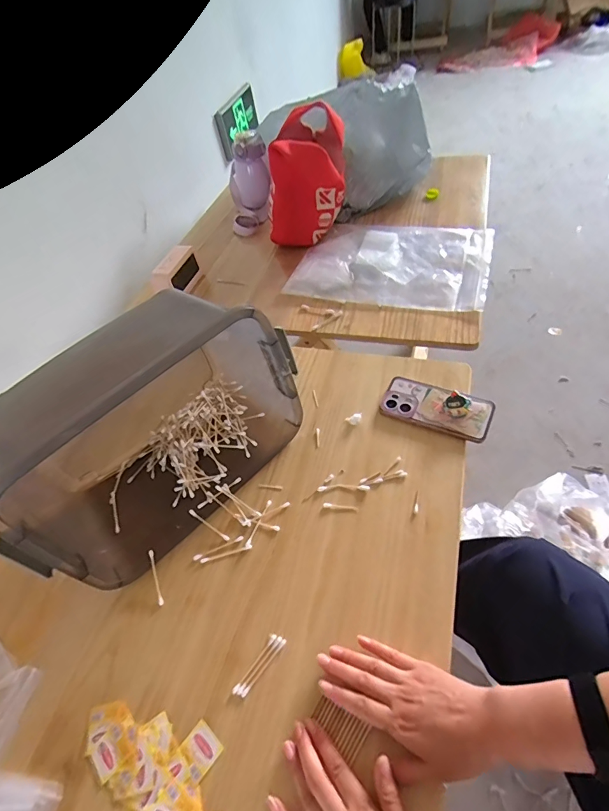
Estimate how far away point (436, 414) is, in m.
0.635
